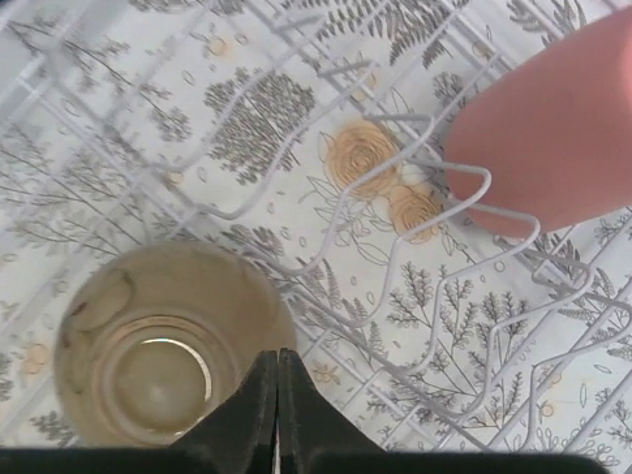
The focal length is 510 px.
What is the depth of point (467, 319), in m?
0.28
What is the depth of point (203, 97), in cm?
27.0
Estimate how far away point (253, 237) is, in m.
0.27
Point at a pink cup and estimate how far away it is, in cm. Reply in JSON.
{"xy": [588, 130], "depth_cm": 16.7}
